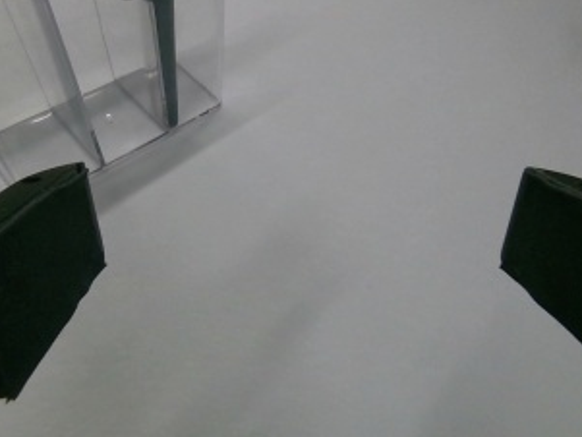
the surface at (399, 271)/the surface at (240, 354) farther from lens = surface at (399, 271)
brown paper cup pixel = Not found
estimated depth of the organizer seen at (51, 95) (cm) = 17.3
